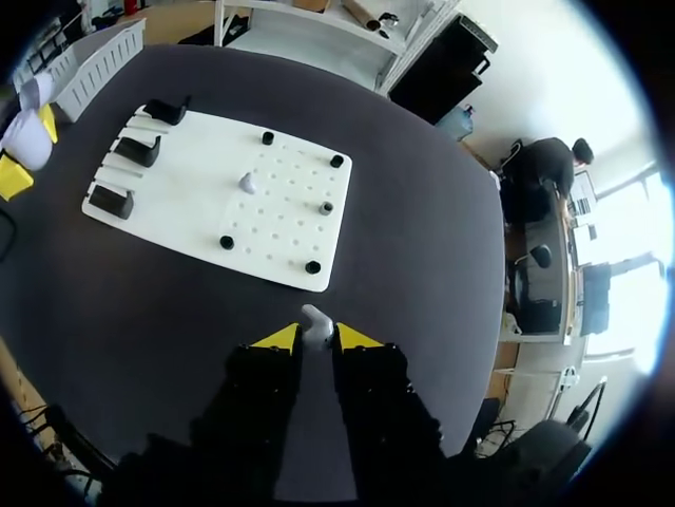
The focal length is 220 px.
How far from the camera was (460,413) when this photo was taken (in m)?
0.241

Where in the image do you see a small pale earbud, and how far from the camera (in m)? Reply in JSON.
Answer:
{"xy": [316, 320], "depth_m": 0.110}

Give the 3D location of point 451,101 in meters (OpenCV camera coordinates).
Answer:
(0.833, -0.943, 1.050)

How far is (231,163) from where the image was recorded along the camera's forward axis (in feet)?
0.667

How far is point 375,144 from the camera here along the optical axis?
10.92 inches

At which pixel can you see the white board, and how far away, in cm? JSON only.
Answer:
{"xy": [190, 177], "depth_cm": 18.6}

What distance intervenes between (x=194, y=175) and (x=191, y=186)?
1.2 cm

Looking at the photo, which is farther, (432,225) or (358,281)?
(432,225)

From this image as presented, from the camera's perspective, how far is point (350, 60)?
1214mm

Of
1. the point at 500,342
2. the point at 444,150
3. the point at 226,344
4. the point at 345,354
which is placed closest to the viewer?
the point at 345,354

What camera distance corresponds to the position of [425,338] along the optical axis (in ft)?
0.794

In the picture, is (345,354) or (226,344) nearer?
(345,354)

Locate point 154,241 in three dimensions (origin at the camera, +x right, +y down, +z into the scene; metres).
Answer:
(-0.159, -0.005, 0.165)

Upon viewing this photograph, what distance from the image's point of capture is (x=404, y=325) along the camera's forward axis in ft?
0.772

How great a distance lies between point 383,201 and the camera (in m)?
0.259

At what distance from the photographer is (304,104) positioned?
0.255 meters

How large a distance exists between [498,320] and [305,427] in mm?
371

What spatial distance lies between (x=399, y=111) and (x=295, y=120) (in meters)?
0.196

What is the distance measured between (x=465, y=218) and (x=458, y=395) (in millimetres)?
291
